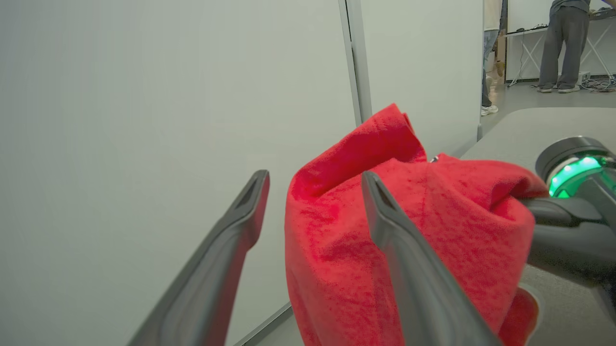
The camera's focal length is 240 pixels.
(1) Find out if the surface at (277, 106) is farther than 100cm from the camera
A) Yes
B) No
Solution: B)
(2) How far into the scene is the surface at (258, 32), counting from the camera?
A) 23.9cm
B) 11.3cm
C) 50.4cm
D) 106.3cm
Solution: C)
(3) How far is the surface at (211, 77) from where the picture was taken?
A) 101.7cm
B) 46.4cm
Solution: B)
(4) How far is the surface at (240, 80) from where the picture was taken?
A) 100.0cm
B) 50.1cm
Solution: B)
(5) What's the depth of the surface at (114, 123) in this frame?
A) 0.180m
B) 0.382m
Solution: B)
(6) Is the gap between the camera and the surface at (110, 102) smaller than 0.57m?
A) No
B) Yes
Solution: B)
